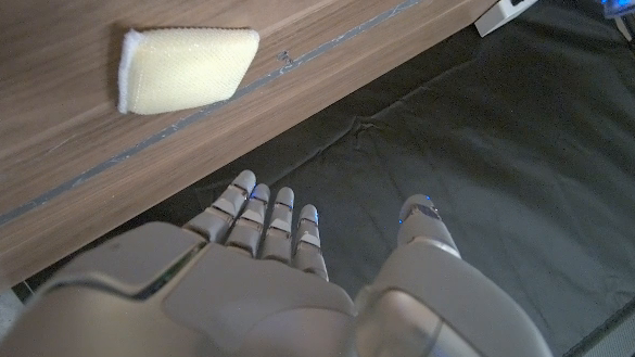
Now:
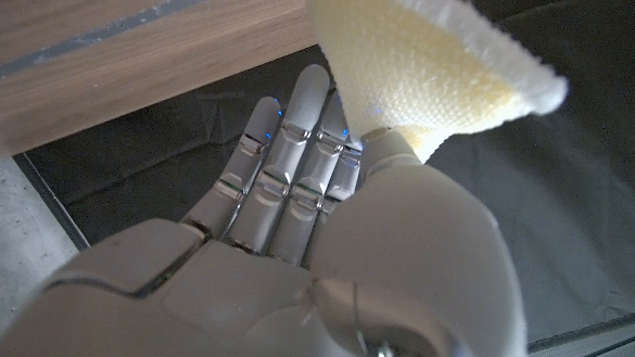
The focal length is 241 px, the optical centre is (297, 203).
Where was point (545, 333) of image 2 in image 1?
[575, 337]
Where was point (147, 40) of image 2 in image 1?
[163, 150]
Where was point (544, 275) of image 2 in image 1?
[545, 276]
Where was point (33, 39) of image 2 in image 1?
[79, 166]
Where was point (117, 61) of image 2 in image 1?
[137, 171]
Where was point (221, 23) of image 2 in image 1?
[220, 126]
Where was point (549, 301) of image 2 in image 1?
[562, 301]
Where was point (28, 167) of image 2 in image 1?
[26, 292]
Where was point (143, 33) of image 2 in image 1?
[162, 145]
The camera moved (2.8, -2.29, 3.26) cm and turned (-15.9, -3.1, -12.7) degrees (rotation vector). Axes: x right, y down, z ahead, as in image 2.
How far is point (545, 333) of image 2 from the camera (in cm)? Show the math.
Match in image 1: (575, 337)
Lens distortion: small, but non-square pixels can throw off triangulation
Depth ≈ 64.8 cm
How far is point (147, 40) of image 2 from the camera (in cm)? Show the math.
Match in image 1: (163, 150)
Lens distortion: small, but non-square pixels can throw off triangulation
Depth ≈ 25.1 cm
